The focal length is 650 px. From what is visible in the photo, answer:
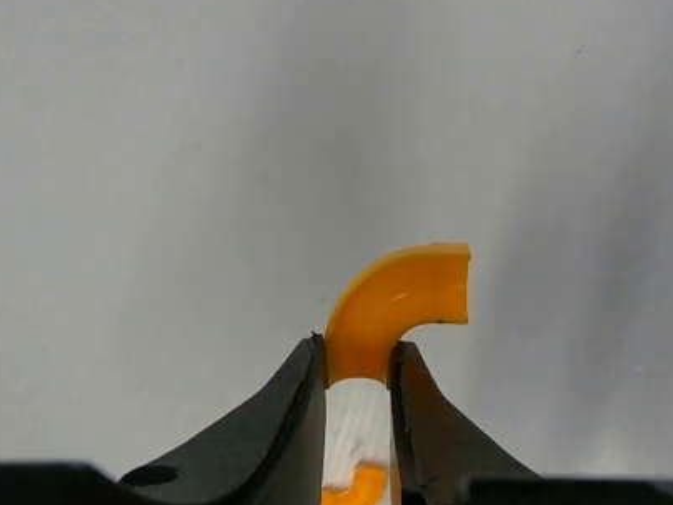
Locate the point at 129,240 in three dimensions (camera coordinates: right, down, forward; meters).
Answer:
(-0.113, -0.006, 0.365)

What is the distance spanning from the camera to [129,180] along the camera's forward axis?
14.56 inches

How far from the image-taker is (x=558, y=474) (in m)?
0.30

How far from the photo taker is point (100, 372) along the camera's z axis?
0.36 m

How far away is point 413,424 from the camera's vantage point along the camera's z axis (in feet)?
0.31

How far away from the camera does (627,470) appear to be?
0.981ft

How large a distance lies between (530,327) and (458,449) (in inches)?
9.71

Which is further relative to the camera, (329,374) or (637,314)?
(637,314)

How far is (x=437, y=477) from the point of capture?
2.87 inches

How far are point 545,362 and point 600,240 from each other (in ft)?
0.22

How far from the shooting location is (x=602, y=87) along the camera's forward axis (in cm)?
32.4

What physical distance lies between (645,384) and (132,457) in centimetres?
26.5

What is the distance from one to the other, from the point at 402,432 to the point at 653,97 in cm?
29.0

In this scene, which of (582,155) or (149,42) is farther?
(149,42)

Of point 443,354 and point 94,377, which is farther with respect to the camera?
point 94,377

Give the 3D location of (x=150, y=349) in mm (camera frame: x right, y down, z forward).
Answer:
(-99, 52, 355)

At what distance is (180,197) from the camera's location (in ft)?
1.19
